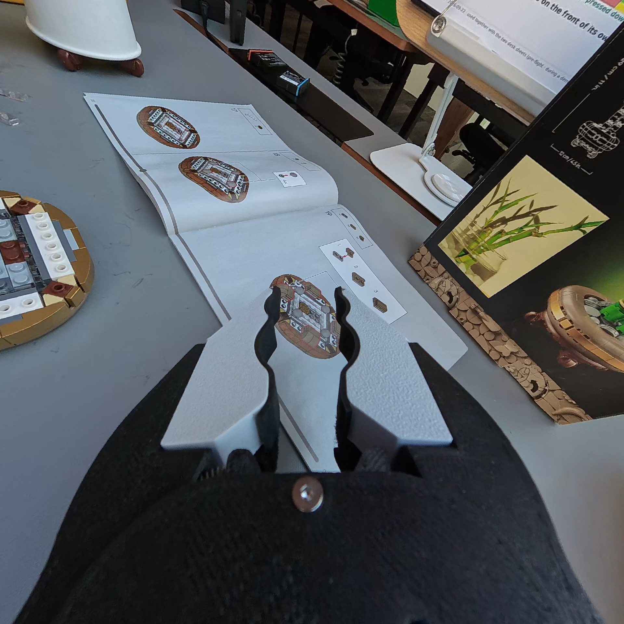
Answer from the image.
The estimated depth of the spot at pixel <563, 312> from the camera is 0.19 meters.
From the viewpoint of this photo, the open instruction booklet @ <236, 209> is 0.22 meters away.
In the real scene, the Lego box @ <540, 253> and the spot at pixel <250, 146> are separated by 0.29 meters, point to point.
Of the spot at pixel <184, 434> and the Lego box @ <540, 253>, the camera is closer to the spot at pixel <184, 434>.
When the spot at pixel <344, 312> and the spot at pixel <545, 229> are compared by camera distance, the farther is the spot at pixel <545, 229>.
The straight-line distance between the open instruction booklet @ <236, 209> and the spot at pixel <563, 312> is 0.26 meters.
As far as I can tell, the spot at pixel <93, 370> is 0.13 meters from the camera.
The actual distance between the spot at pixel <184, 434> and the spot at pixel <344, 312> is close to 0.08 meters.
